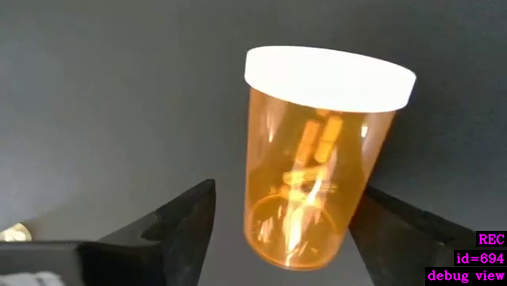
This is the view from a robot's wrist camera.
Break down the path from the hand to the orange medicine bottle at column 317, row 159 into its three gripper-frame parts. 0.7 cm to the right; 2.7 cm up; 3.1 cm back.
